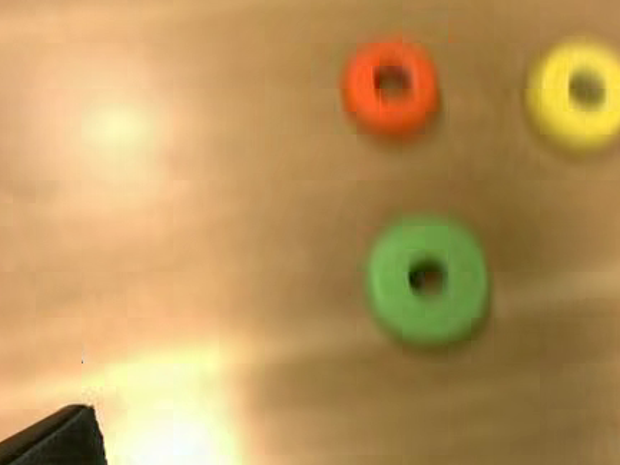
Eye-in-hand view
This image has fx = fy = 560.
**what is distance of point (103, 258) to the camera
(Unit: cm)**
The camera is 24.4 centimeters from point (103, 258).

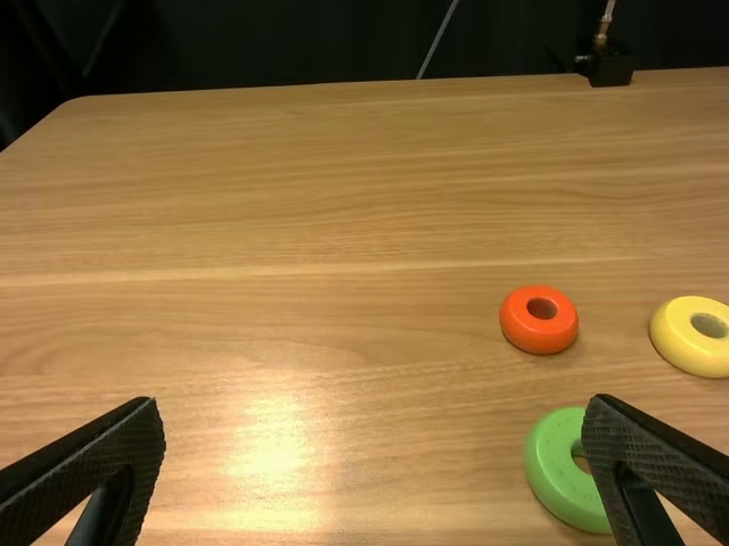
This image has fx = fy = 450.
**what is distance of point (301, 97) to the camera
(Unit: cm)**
The camera is 54.5 centimeters from point (301, 97).

